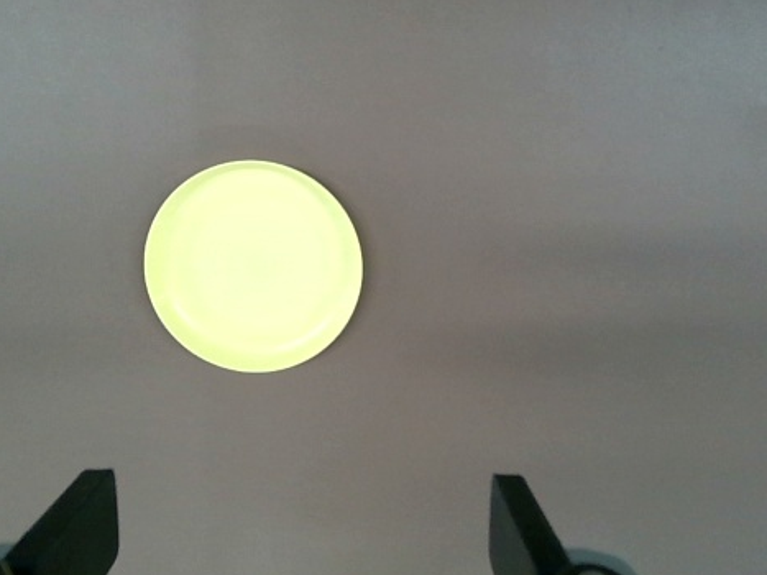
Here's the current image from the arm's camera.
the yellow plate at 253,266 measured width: 18.9 centimeters.
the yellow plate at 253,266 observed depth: 55.4 centimeters.
